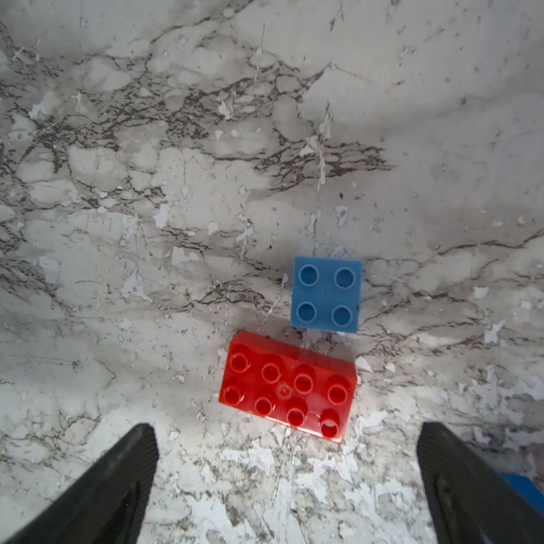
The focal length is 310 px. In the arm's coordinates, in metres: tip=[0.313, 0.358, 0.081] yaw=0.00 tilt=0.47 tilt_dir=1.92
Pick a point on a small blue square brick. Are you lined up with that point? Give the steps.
Small blue square brick: at (327, 280)
Where the gripper would land: (299, 384)
Gap right in the image ≈ 0.012 m
Gap up in the image ≈ 0.046 m
Image right, in the arm's axes = (cos(yaw), sin(yaw)) = (cos(0.00), sin(0.00)) = (1.000, 0.000)
Image up, in the arm's axes = (-sin(yaw), cos(yaw)) = (0.000, 1.000)
Move = gap right × image right + gap up × image up = 0.012 × (1.000, 0.000) + 0.046 × (0.000, 1.000) = (0.012, 0.046) m
New position = tip + move = (0.313, 0.358) + (0.012, 0.046) = (0.325, 0.404) m
Distance to move = √(0.012² + 0.046²) = 0.048 m
Lined up (within 0.02 m)? 0.048 ≥ 0.02, so no
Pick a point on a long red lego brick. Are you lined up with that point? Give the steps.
Long red lego brick: at (293, 386)
Where the gripper would land: (299, 384)
Gap right in the image ≈ -0.003 m
Gap up in the image ≈ -0.002 m
Image right, in the arm's axes = (cos(yaw), sin(yaw)) = (cos(0.00), sin(0.00)) = (1.000, 0.000)
Image up, in the arm's axes = (-sin(yaw), cos(yaw)) = (0.000, 1.000)
Move = gap right × image right + gap up × image up = -0.003 × (1.000, 0.000) + (-0.002) × (0.000, 1.000) = (-0.003, -0.002) m
New position = tip + move = (0.313, 0.358) + (-0.003, -0.002) = (0.310, 0.356) m
Distance to move = √((-0.003)² + (-0.002)²) = 0.004 m
Lined up (within 0.02 m)? 0.004 < 0.02, so yes
